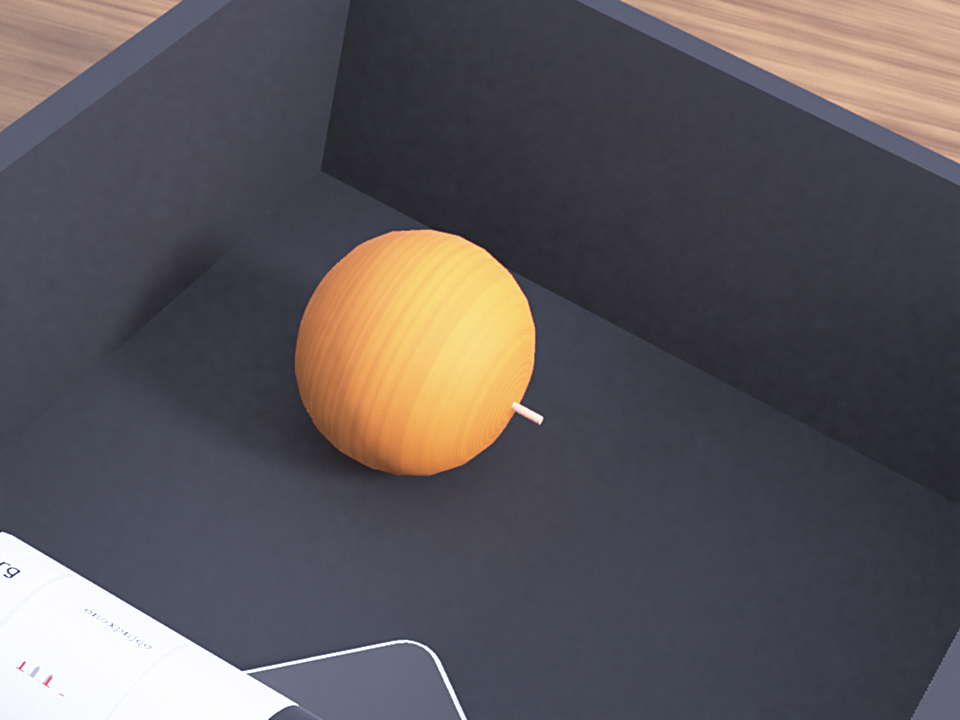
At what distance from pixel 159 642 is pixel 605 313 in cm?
27.1

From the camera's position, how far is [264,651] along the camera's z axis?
0.631m

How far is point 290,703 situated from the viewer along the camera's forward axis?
21.25 inches

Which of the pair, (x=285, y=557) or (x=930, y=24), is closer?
(x=285, y=557)

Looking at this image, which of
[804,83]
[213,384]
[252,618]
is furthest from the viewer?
[804,83]

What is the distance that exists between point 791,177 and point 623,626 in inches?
6.05

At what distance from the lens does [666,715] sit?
0.642 metres

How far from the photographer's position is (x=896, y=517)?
0.720 m

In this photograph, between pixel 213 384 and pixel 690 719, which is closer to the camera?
pixel 690 719

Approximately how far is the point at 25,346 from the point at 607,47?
20.9 cm

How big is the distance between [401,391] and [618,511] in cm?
9.8

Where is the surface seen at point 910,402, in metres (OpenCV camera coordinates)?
(0.143, 0.014, 0.716)

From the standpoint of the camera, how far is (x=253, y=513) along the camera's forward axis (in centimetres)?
66.9

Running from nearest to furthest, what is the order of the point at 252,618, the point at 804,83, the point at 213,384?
the point at 252,618 → the point at 213,384 → the point at 804,83

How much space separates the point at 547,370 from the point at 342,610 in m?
0.133

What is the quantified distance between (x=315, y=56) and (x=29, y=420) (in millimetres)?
162

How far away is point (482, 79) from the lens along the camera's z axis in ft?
2.402

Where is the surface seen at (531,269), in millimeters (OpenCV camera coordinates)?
(18, -32, 769)

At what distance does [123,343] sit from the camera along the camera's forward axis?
2.331 feet

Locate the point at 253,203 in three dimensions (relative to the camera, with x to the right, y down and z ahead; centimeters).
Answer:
(-7.9, -5.5, 75.2)

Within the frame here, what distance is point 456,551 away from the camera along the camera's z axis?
67.3 cm

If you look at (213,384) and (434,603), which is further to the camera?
(213,384)

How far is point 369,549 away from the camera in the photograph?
2.189 ft
